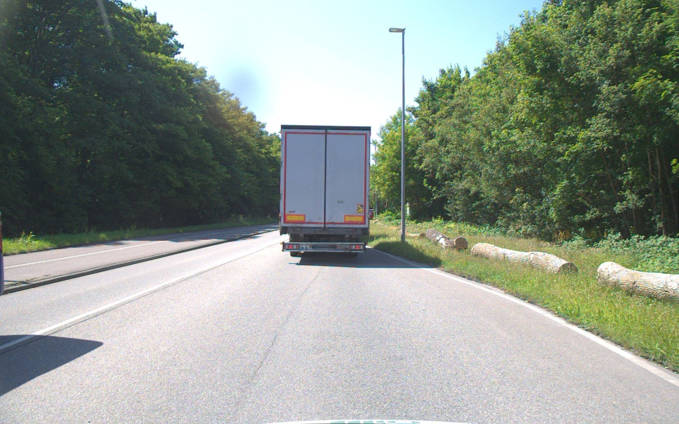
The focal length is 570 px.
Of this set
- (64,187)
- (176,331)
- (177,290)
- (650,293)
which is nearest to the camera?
(176,331)

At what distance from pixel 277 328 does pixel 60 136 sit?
32543 millimetres

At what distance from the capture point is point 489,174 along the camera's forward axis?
91.7 feet

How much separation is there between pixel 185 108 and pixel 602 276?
126ft

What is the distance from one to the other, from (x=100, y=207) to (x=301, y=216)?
2439 centimetres

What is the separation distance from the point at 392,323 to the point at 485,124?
21.6 metres

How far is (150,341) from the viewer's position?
22.1 ft

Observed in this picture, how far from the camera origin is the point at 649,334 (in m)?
6.35

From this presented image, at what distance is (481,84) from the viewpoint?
36.4 meters

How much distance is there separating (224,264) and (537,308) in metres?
9.41

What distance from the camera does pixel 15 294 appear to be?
7.33 metres

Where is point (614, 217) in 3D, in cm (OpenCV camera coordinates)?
(1033, 33, 2190)

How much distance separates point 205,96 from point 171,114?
15146mm

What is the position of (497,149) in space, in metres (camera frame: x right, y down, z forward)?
(6.44, -2.40, 24.23)

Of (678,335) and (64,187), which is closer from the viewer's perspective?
(678,335)

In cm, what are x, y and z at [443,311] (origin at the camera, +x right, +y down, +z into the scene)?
(148, 148, 862)

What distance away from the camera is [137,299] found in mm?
9852

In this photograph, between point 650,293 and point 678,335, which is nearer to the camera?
point 678,335

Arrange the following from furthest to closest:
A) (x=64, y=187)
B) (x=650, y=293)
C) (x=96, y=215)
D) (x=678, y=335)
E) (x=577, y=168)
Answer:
(x=96, y=215), (x=64, y=187), (x=577, y=168), (x=650, y=293), (x=678, y=335)

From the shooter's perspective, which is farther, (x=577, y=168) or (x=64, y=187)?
(x=64, y=187)

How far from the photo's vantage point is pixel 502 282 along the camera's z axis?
11.4m

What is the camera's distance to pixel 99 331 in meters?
7.31

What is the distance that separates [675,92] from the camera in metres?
16.4
